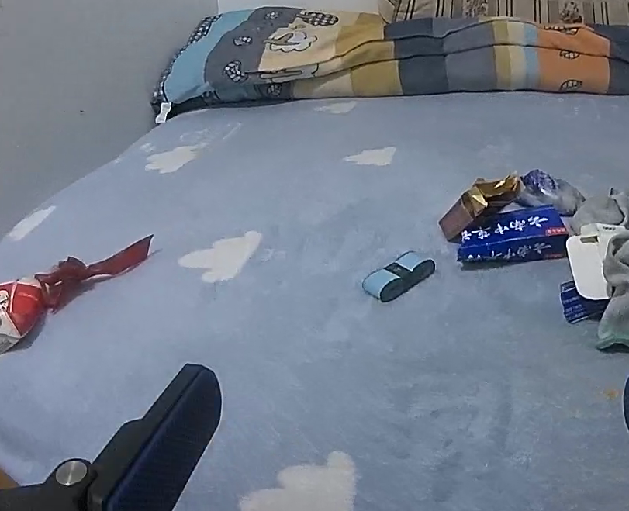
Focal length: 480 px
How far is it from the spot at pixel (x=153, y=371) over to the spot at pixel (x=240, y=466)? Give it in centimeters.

12.4

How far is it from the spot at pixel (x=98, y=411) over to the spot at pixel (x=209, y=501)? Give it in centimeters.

12.4

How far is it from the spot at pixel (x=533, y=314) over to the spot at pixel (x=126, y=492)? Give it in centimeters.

34.8

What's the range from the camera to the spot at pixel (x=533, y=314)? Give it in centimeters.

35.1

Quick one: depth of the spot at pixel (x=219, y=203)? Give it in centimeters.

63.5

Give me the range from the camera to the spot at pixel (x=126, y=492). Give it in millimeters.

74

